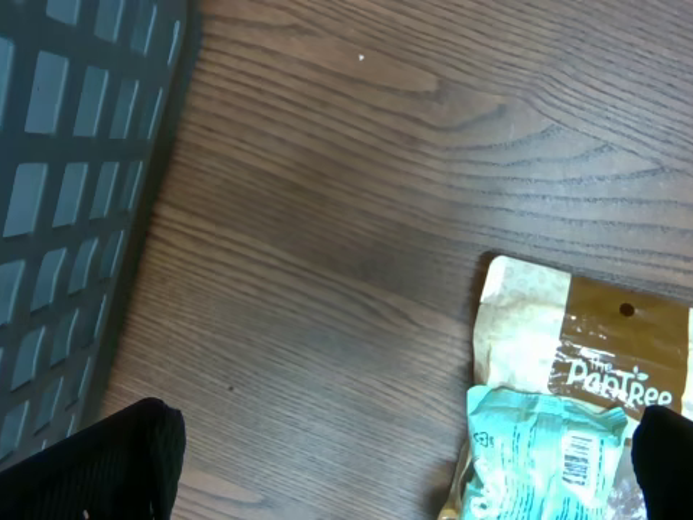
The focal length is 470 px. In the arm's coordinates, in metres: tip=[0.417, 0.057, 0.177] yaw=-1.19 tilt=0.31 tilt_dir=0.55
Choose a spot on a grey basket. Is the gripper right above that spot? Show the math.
Grey basket: pixel (61, 81)
Where the gripper would land: (416, 272)
Gap right in the picture ≈ -0.115 m
Gap up in the picture ≈ 0.082 m
Picture right, in the arm's axes = (cos(yaw), sin(yaw)) = (cos(-1.19), sin(-1.19)) = (0.372, -0.928)
Picture up, in the arm's axes = (-sin(yaw), cos(yaw)) = (0.928, 0.372)
Move = gap right × picture right + gap up × picture up = -0.115 × (0.372, -0.928) + 0.082 × (0.928, 0.372) = (0.033, 0.137) m
New position = tip + move = (0.417, 0.057) + (0.033, 0.137) = (0.450, 0.194) m
Length of the move = √(0.033² + 0.137²) = 0.141 m
Lined up (within 0.02 m)? 0.141 ≥ 0.02, so no
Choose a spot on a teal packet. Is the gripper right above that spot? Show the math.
Teal packet: pixel (546, 445)
Where the gripper would land: (416, 272)
Gap right in the picture ≈ 0.067 m
Gap up in the picture ≈ -0.080 m
Picture right, in the arm's axes = (cos(yaw), sin(yaw)) = (cos(-1.19), sin(-1.19)) = (0.372, -0.928)
Picture up, in the arm's axes = (-sin(yaw), cos(yaw)) = (0.928, 0.372)
Move = gap right × picture right + gap up × picture up = 0.067 × (0.372, -0.928) + (-0.080) × (0.928, 0.372) = (-0.049, -0.092) m
New position = tip + move = (0.417, 0.057) + (-0.049, -0.092) = (0.368, -0.035) m
Length of the move = √((-0.049)² + (-0.092)²) = 0.104 m
Lined up (within 0.02 m)? 0.104 ≥ 0.02, so no
